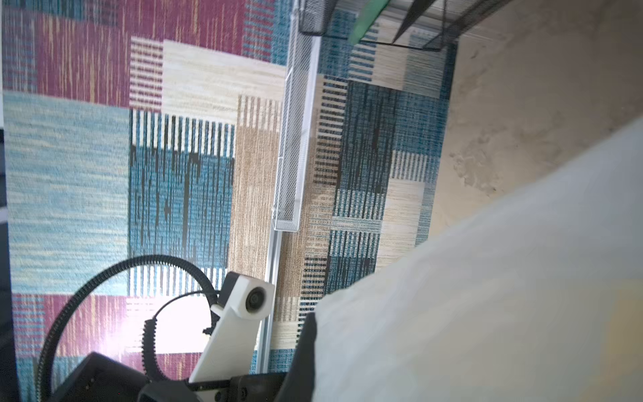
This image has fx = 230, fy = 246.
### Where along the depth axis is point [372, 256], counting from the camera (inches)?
25.2

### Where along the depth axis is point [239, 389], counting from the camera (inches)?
6.9

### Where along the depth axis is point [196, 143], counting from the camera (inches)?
20.4

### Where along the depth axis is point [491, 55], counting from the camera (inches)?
17.7

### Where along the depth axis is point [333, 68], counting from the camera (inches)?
21.6

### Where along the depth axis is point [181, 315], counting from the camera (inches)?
22.5

